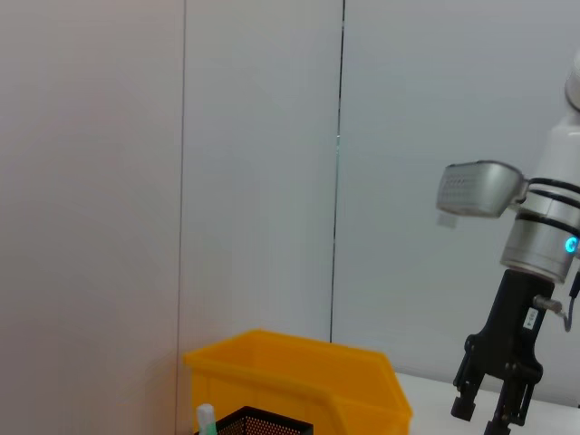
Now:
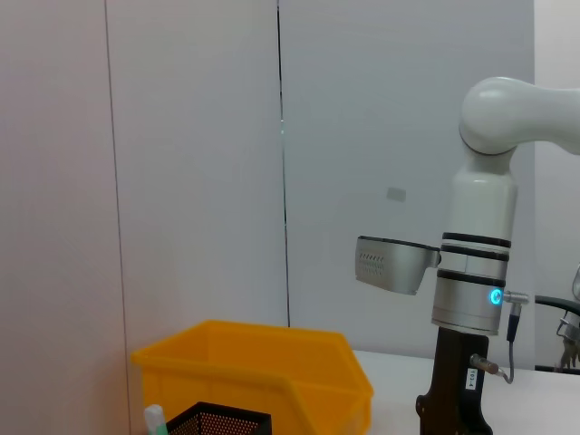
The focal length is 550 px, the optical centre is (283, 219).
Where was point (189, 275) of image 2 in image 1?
[240, 284]
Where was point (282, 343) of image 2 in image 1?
[325, 357]
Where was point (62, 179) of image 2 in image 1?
[133, 188]
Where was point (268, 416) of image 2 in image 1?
[311, 426]
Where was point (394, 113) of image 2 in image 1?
[450, 139]
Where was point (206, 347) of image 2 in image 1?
[251, 355]
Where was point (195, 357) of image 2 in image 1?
[241, 364]
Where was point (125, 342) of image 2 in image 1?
[177, 343]
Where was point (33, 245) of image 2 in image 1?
[103, 247]
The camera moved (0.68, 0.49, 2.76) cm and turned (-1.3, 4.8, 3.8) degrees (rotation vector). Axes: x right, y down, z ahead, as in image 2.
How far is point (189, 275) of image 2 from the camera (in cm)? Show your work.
Match in image 1: (240, 284)
Lens distortion: small
Without the rotation = (240, 284) rotated by (1.3, -4.8, -3.8) degrees = (197, 276)
Shift in x = 197 - 189 = 8 px, too small to triangulate
Estimated depth ≈ 73.9 cm
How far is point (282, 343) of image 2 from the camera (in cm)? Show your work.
Match in image 1: (325, 357)
Lens distortion: small
Without the rotation = (325, 357) rotated by (1.3, -4.8, -3.8) degrees = (287, 342)
Shift in x = 287 - 282 = 5 px, too small to triangulate
Estimated depth ≈ 63.8 cm
